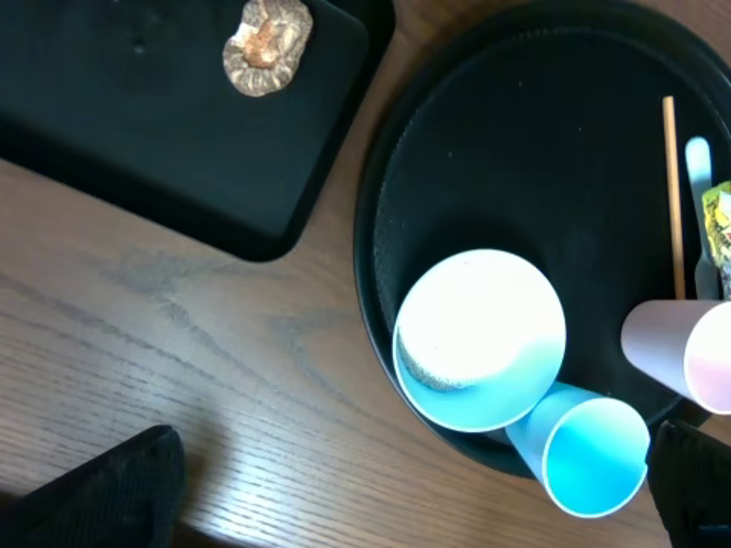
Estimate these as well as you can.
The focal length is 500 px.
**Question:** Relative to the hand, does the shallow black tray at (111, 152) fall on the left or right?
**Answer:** Left

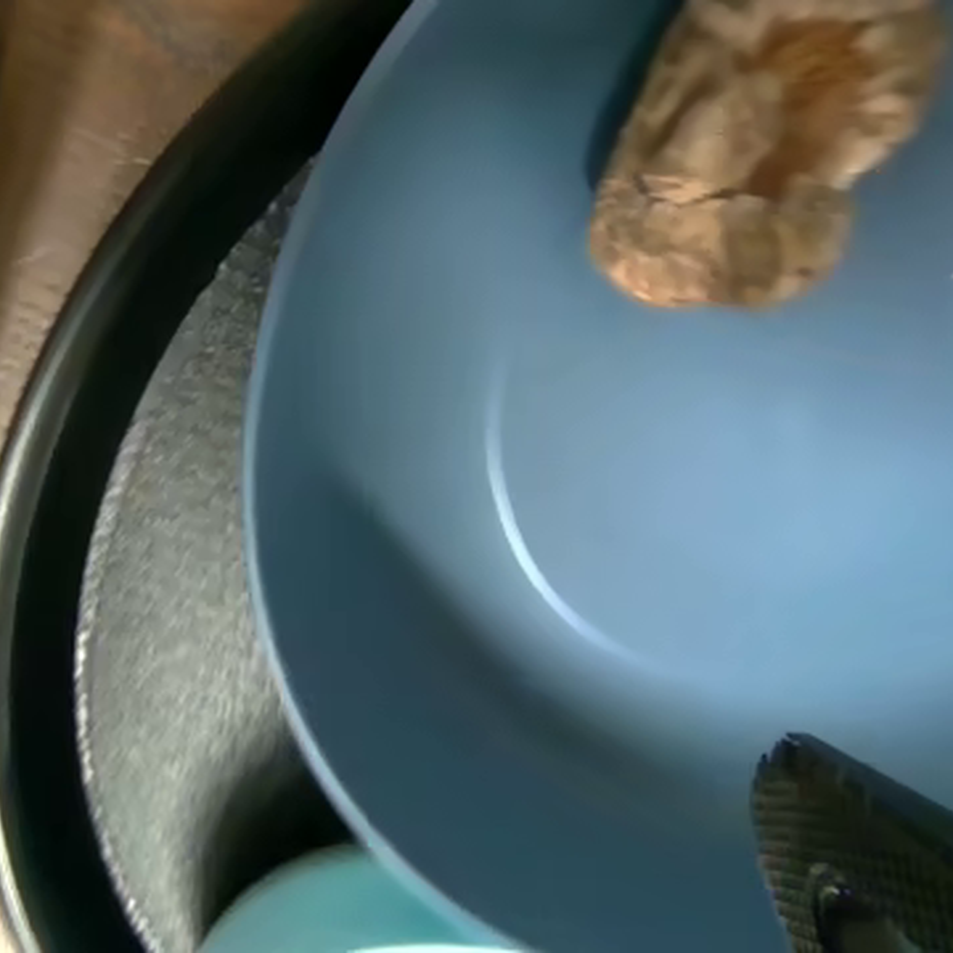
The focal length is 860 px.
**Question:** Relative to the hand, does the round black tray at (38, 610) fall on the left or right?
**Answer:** Left

